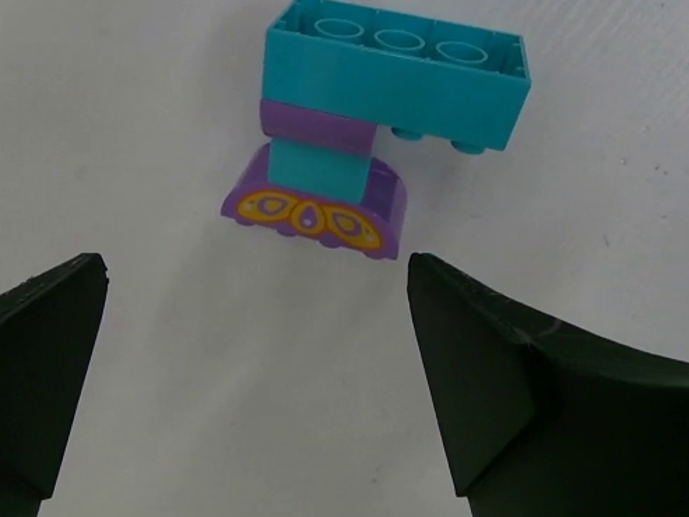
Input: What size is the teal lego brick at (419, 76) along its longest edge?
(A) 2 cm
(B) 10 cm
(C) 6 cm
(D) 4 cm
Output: C
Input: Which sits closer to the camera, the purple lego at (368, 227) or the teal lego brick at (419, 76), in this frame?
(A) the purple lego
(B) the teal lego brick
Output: B
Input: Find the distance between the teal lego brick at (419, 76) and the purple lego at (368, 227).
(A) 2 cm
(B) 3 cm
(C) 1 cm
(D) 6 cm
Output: D
